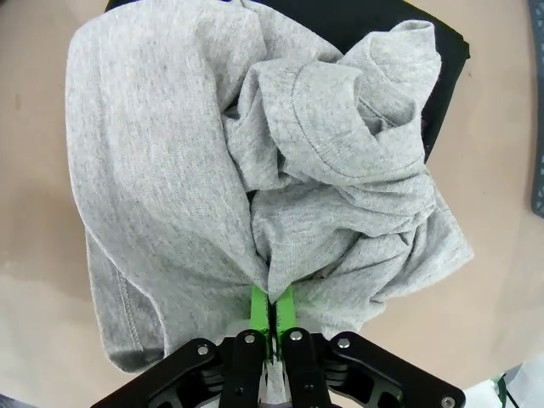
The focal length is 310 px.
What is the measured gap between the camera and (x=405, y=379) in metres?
0.08

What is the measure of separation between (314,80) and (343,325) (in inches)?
4.42

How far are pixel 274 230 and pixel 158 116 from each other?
66 millimetres

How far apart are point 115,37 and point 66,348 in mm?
305

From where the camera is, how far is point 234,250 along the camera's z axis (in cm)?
12.4

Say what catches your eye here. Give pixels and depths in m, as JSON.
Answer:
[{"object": "black bottoms", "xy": [447, 64], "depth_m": 0.154}]

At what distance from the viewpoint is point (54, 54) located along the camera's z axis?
0.17 meters

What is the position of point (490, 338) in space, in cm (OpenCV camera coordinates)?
(26.6, 16.2, 27.8)

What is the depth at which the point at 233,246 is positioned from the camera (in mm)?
124

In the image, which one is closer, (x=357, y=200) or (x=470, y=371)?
(x=357, y=200)

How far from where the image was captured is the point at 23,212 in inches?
7.91

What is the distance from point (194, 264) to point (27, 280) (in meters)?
0.22

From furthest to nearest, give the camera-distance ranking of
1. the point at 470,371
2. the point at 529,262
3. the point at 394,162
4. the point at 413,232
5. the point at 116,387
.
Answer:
the point at 470,371 > the point at 116,387 > the point at 529,262 > the point at 413,232 > the point at 394,162

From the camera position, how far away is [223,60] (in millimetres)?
118

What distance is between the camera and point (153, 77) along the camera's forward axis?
112mm

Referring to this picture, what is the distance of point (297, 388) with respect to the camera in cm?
7.6

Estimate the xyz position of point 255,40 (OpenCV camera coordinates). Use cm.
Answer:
(-0.7, -7.0, 11.8)

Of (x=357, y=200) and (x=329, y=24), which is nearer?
(x=357, y=200)
